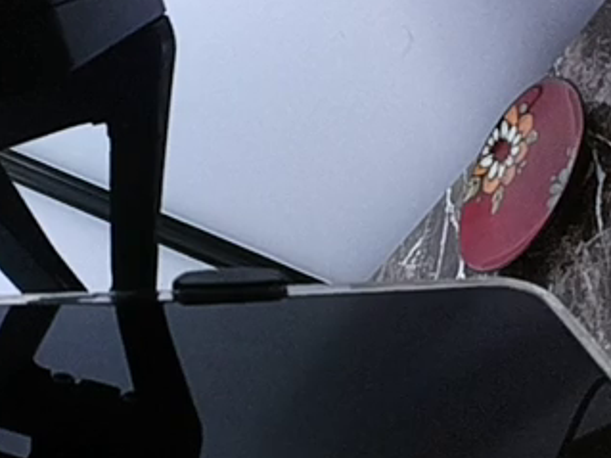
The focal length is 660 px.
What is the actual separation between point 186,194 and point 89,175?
14.0cm

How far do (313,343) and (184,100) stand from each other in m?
0.633

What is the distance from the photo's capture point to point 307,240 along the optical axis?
0.857 meters

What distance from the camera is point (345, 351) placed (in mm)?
121

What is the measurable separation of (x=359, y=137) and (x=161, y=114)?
0.602 meters

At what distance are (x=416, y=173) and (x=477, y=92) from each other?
5.08 inches

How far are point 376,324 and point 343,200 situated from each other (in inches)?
26.00

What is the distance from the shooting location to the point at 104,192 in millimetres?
851

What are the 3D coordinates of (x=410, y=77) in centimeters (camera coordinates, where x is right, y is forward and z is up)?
(10.7, 64.4, 15.1)

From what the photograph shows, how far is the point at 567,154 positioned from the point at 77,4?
410mm

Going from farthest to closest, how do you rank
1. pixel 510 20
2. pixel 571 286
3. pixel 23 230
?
pixel 510 20, pixel 571 286, pixel 23 230

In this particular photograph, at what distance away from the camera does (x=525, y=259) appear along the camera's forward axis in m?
0.447

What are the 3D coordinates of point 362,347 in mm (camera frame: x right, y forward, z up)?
(11, 122, -22)

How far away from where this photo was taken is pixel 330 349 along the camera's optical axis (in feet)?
0.400

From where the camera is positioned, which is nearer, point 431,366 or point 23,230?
point 431,366

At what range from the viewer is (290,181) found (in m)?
0.784

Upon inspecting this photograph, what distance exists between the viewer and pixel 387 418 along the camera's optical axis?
104mm

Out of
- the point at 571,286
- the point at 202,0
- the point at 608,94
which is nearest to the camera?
the point at 571,286

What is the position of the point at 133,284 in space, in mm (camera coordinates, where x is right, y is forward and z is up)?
(-37, 138, -12)

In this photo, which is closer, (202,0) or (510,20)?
(510,20)

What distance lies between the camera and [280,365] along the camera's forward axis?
117 millimetres

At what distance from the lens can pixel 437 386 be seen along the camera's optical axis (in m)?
0.112
